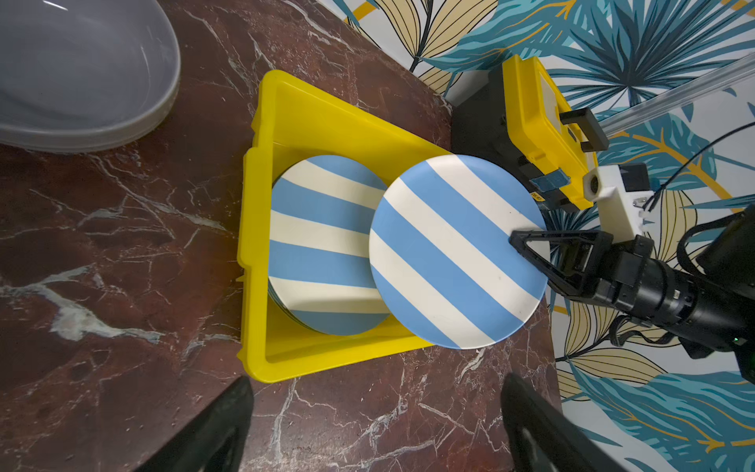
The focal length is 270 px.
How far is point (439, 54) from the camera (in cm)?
54.2
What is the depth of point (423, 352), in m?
0.41
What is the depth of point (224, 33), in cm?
31.7
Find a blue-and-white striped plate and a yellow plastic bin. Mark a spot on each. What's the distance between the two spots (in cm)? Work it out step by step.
Blue-and-white striped plate: at (460, 287), depth ≈ 29.8 cm
Yellow plastic bin: at (305, 123), depth ≈ 28.7 cm
Gap across the image ≈ 24.0 cm
Depth gap = 29.8 - 28.7 = 1.1 cm
Total distance = sqrt(gap across the image^2 + depth gap^2) = sqrt(24.0^2 + 1.1^2) = 24.0 cm
